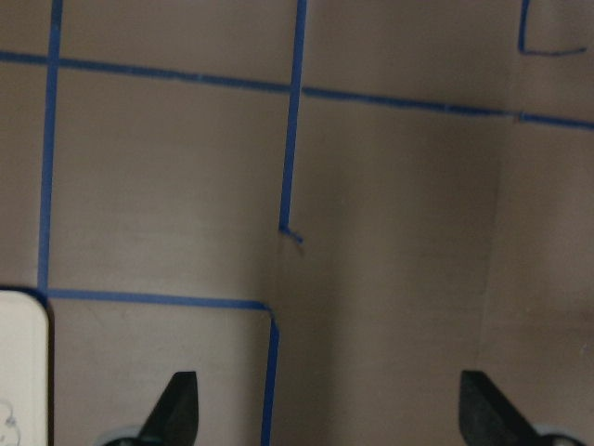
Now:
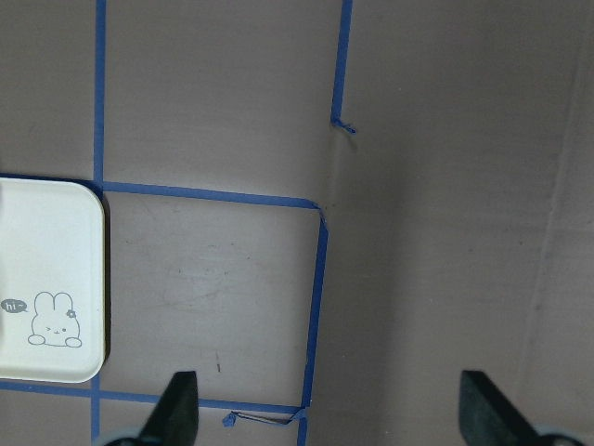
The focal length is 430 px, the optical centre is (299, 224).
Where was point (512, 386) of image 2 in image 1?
hidden
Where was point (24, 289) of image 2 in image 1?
out of view
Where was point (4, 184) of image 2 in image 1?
out of view
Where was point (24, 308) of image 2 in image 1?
out of view
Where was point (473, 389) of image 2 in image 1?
on the gripper
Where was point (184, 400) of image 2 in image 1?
on the gripper
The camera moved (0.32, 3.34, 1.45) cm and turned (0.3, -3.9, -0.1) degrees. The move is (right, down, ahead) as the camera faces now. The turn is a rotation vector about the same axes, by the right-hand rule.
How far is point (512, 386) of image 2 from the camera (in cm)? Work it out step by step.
Same point in image 1: hidden, so can't triangulate
Estimated depth ≈ 49.0 cm
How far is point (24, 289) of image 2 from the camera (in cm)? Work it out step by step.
Same point in image 1: out of view, so can't triangulate
Estimated depth ≈ 46.7 cm
